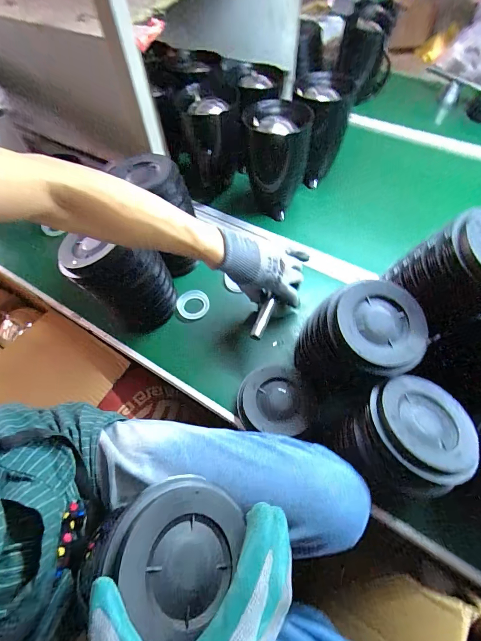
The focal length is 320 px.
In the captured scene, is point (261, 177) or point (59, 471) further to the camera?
point (261, 177)

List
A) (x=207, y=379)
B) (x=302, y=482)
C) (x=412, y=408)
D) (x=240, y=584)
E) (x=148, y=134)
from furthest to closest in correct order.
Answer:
1. (x=148, y=134)
2. (x=207, y=379)
3. (x=412, y=408)
4. (x=302, y=482)
5. (x=240, y=584)

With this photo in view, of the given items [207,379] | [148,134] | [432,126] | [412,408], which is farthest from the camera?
[432,126]

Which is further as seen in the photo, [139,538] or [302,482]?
[302,482]

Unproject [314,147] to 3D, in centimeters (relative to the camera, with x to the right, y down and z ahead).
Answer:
(15.3, -36.0, 66.2)

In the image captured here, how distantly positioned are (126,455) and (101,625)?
19.2 centimetres

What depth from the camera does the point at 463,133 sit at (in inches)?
38.35

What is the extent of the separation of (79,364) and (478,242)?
65.6 centimetres

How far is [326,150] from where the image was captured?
691 mm

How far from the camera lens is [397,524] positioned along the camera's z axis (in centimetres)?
40.7

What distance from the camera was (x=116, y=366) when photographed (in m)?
0.578

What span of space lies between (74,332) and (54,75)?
573 mm

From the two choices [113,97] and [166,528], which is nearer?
[166,528]

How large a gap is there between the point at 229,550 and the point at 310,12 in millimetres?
1870

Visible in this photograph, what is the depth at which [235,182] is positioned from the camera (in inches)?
30.69

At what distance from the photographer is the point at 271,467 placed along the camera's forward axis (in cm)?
33.9

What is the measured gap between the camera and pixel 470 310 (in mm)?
410

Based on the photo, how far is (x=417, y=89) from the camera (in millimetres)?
1083

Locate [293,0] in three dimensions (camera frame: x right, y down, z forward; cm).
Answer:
(14.4, -87.3, 86.8)

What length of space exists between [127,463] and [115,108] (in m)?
0.701

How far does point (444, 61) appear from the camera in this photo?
1.466 meters

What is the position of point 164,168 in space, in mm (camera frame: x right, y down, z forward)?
(-125, -248, 521)

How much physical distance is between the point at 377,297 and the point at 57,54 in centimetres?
78.7
